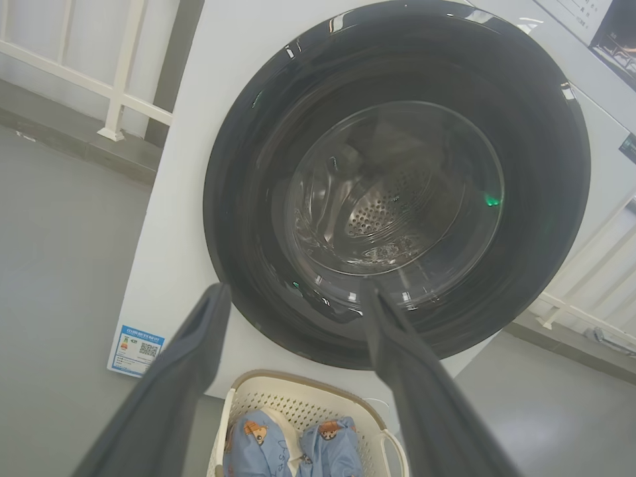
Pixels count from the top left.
Prompt: Say the depth of the white railing at 126,65.
Response: 107.9 centimetres

Prompt: The spot at pixel 386,440: how much farther than the spot at pixel 502,101?
Response: 18.9 centimetres

Prompt: The spot at pixel 40,406 and the white railing at 126,65: distance?
Response: 106.6 centimetres

Prompt: The spot at pixel 291,372 is how far from the camera?
Response: 56.4 centimetres

Prompt: I want to know how far the spot at pixel 450,459 is from the camera.
Response: 5.6 centimetres

Prompt: Camera-wise, the spot at pixel 40,406 or the spot at pixel 132,40, which is closer?
Response: the spot at pixel 40,406

Prompt: Distance of the spot at pixel 12,432 from the lens?
Response: 40.5 centimetres

